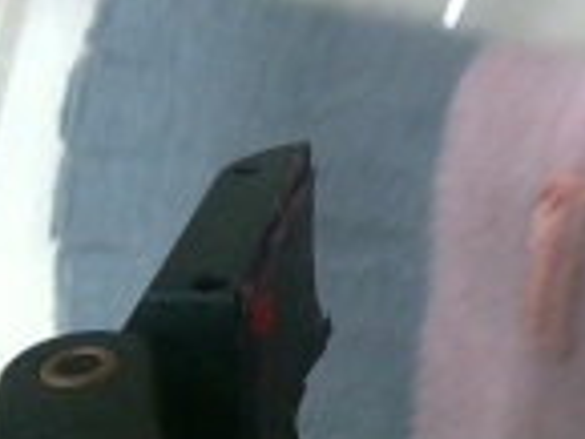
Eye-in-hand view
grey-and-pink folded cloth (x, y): (405, 283)
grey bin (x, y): Not in view
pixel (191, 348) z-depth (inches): 3.1
